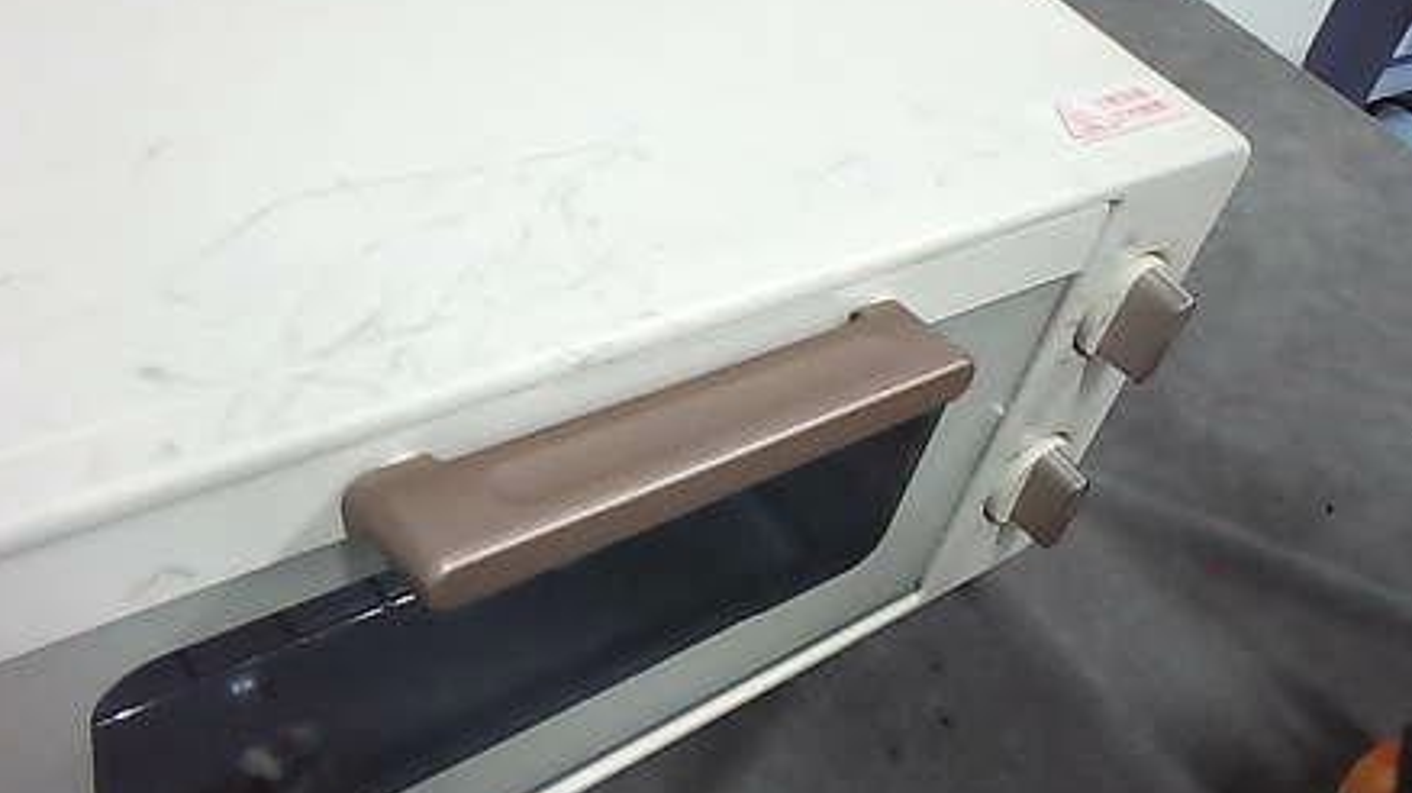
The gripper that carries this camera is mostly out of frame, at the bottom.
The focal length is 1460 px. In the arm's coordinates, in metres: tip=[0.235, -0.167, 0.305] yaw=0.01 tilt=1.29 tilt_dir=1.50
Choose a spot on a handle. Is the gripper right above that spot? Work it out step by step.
Handle: at (475, 523)
Going straight down, the gripper lands: below the picture
Offset right in the picture ~ -0.050 m
Offset up in the picture ~ 0.106 m
Picture right, in the arm's axes = (cos(yaw), sin(yaw)) = (cos(0.01), sin(0.01)) = (1.000, 0.010)
Picture up, in the arm's axes = (-sin(yaw), cos(yaw)) = (-0.010, 1.000)
Move = offset right * picture right + offset up * picture up = -0.050 * (1.000, 0.010) + 0.106 * (-0.010, 1.000) = (-0.051, 0.105) m
Target = tip + move = (0.235, -0.167) + (-0.051, 0.105) = (0.184, -0.062) m
Length of the move = sqrt((-0.051)**2 + 0.105**2) = 0.117 m
Lined up (within 0.02 m)? 0.117 >= 0.02, so no
